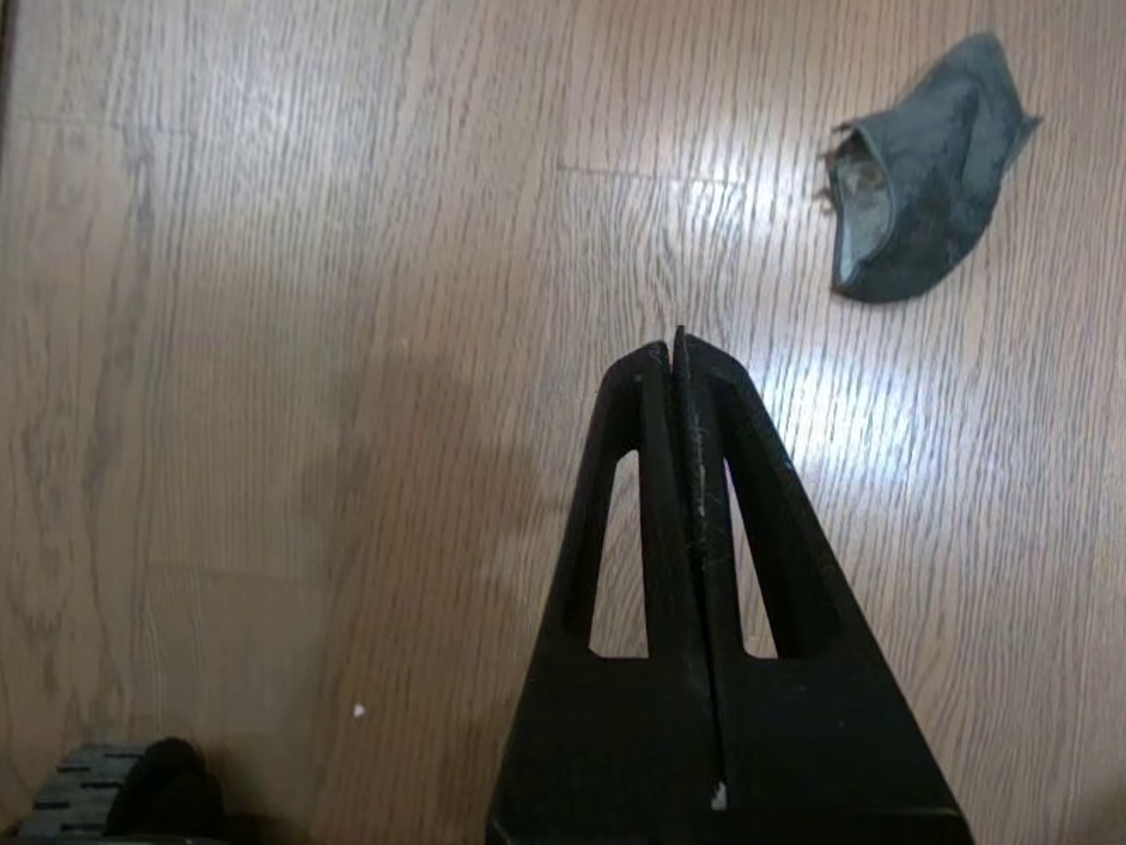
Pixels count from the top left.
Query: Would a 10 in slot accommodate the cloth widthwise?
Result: yes
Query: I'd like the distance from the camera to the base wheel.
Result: It's roughly 20.4 in from the lens.
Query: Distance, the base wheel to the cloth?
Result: Estimated: 23.2 in.
